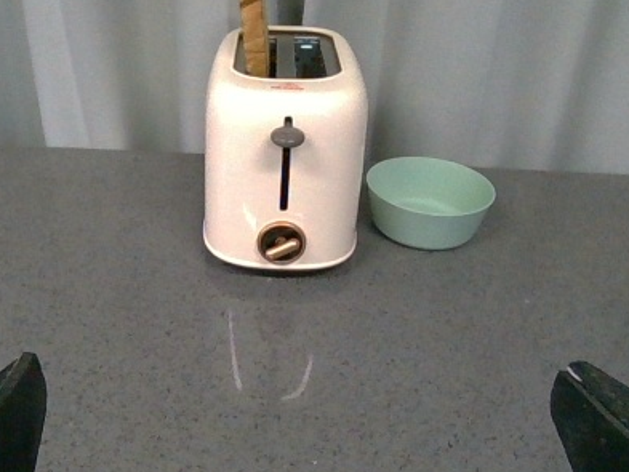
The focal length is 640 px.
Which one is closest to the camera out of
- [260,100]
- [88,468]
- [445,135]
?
[88,468]

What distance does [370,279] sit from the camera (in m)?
0.564

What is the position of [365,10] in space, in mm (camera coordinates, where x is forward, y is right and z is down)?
(686, 52, -237)

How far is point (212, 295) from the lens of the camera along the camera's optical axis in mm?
526

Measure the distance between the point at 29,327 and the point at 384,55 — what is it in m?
0.474

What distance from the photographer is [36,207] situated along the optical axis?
0.631m

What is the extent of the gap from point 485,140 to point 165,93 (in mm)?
378

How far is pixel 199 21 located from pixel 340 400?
43.4cm

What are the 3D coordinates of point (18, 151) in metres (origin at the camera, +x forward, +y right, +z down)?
(0.749, -0.364, -0.105)

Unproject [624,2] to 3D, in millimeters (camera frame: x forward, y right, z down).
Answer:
(696, 315, -239)

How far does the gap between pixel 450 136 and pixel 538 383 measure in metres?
0.361

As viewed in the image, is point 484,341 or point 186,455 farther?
point 484,341

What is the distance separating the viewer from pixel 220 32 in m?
0.670

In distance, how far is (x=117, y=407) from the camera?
0.409 m

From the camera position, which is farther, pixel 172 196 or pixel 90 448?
pixel 172 196

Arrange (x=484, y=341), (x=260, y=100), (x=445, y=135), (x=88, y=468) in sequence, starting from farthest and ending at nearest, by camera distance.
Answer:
1. (x=445, y=135)
2. (x=484, y=341)
3. (x=260, y=100)
4. (x=88, y=468)

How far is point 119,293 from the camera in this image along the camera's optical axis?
0.517m

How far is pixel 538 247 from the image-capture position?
0.637 m

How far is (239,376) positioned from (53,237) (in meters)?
0.258

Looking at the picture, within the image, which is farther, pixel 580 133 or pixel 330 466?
pixel 580 133

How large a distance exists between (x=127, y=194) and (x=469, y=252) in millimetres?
353

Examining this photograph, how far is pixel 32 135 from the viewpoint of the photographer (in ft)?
2.505

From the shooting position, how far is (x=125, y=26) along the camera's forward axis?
69.5cm
